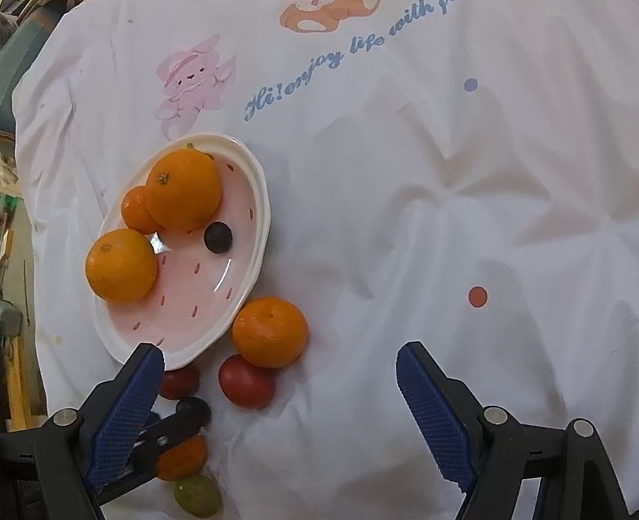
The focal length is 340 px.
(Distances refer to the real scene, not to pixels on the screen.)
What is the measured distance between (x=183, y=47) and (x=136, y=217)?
241 millimetres

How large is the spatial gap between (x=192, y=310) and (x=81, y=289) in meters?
0.149

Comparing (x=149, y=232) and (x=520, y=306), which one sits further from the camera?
(x=149, y=232)

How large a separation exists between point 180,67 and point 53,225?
0.244 m

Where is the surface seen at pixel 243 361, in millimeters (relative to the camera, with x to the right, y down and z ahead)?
(-45, 61, 196)

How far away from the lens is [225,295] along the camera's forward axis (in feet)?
0.753

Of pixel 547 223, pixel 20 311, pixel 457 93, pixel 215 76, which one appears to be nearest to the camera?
pixel 547 223

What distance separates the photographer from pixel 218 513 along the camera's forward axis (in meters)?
0.174

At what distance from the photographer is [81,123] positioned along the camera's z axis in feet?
1.252

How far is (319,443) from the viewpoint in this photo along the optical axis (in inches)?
6.49

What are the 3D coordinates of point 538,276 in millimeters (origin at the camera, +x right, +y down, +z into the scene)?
(112, 9, 147)

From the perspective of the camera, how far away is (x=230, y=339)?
220 mm

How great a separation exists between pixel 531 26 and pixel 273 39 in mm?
226

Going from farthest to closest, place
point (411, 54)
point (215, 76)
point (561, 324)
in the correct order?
point (215, 76) → point (411, 54) → point (561, 324)

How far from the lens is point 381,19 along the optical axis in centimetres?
23.1

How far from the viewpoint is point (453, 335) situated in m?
0.158

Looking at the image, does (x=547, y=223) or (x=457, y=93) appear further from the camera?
(x=457, y=93)

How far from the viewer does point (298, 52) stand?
25.4cm

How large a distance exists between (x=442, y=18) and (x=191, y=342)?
30.5 cm

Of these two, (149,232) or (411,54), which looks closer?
(411,54)

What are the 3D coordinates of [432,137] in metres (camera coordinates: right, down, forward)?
(0.072, -0.075, 0.195)

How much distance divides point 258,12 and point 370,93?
191mm

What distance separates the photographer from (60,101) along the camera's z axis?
1.346ft
